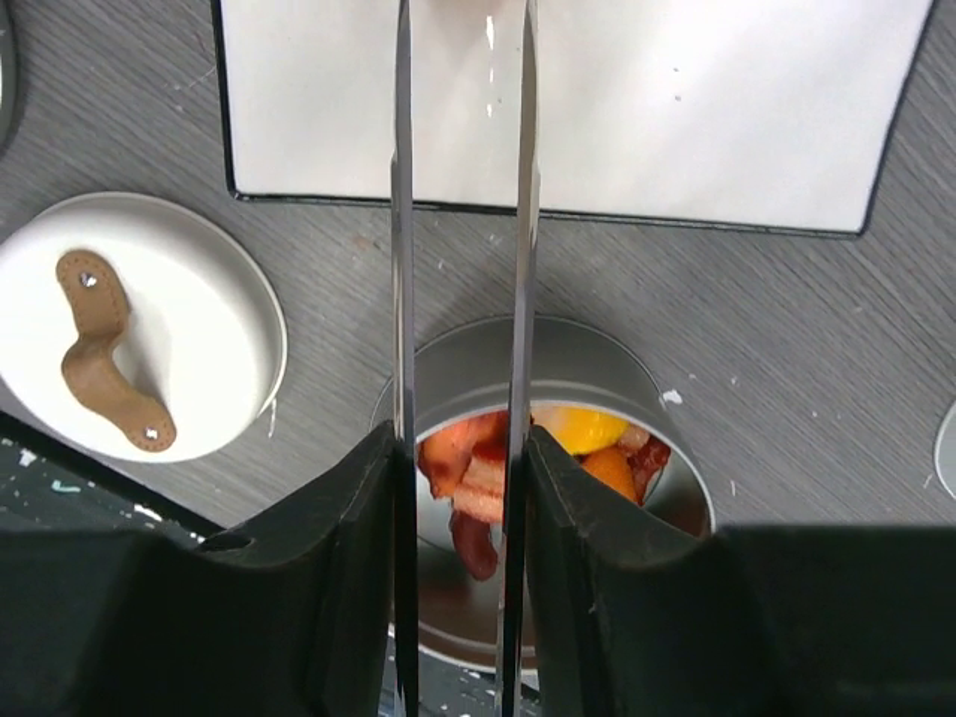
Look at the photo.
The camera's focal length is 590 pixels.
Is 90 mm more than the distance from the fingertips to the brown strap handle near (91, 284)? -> no
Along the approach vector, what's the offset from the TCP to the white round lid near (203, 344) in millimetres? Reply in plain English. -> It's 62 mm.
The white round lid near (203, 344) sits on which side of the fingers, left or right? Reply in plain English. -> Pretty sure it's left.
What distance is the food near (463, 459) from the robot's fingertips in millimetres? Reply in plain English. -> About 87 mm straight-line.
